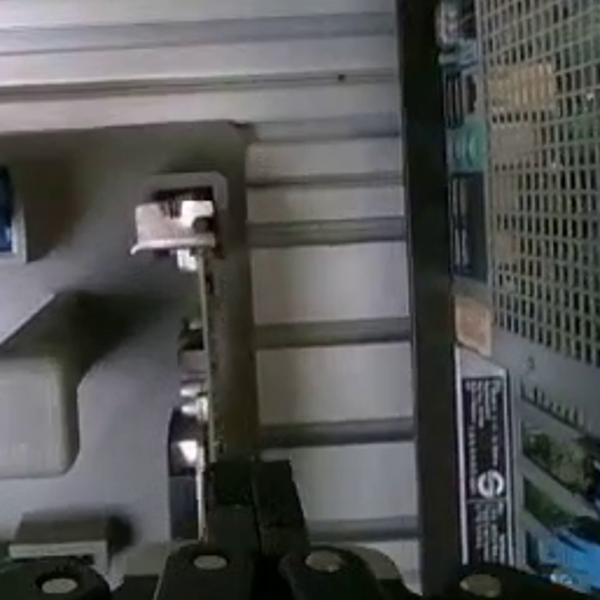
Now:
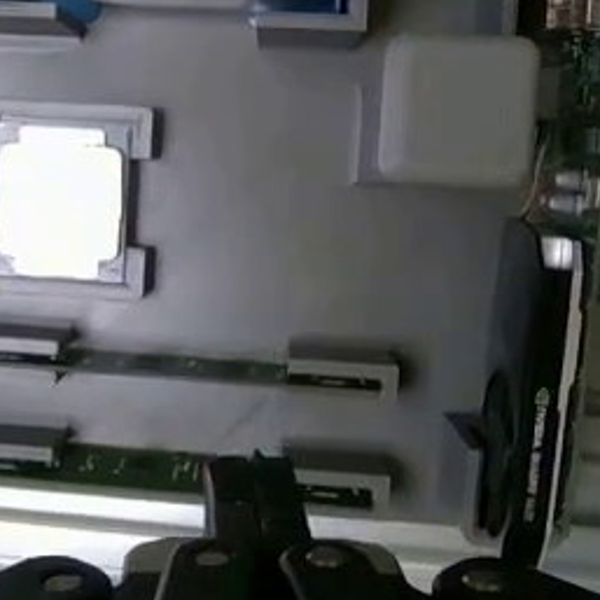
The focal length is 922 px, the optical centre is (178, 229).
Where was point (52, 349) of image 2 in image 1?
out of view
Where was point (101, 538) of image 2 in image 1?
out of view
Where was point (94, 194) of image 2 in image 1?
out of view
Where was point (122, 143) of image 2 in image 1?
out of view
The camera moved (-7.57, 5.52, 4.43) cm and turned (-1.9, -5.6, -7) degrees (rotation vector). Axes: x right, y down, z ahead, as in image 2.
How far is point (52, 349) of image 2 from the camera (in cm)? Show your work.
In image 1: out of view, so can't triangulate
Depth by eye ≈ 29.9 cm
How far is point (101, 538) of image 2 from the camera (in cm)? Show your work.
In image 1: out of view, so can't triangulate
Depth by eye ≈ 33.4 cm
